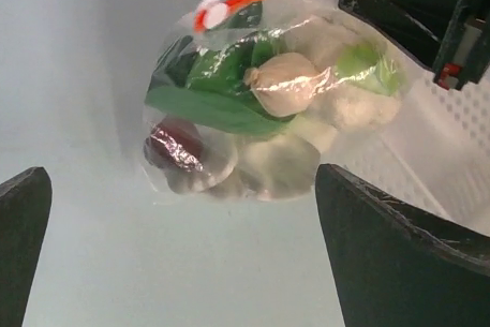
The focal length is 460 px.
Identify whether the bag at pixel (265,127) is left or right of the gripper in the image. Answer: Right.
Estimate the distance from the fingertips to the dark brown ball at pixel (174,145). A rough figure will do. Answer: Around 24 centimeters.
